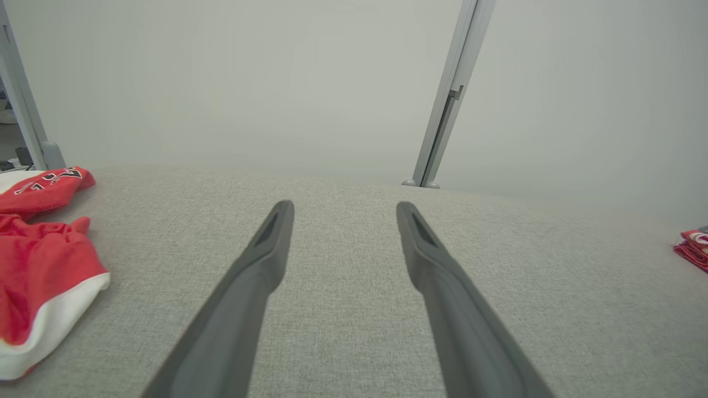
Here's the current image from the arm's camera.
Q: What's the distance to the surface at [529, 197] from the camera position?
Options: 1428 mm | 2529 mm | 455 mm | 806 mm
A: 806 mm
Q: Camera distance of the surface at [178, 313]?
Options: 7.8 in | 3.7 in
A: 7.8 in
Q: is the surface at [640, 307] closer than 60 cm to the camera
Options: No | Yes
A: Yes
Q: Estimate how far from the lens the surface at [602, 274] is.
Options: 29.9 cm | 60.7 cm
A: 29.9 cm
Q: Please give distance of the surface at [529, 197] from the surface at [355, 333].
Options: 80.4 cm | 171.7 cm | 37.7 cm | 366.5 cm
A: 80.4 cm
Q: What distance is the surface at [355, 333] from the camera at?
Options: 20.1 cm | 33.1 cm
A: 20.1 cm
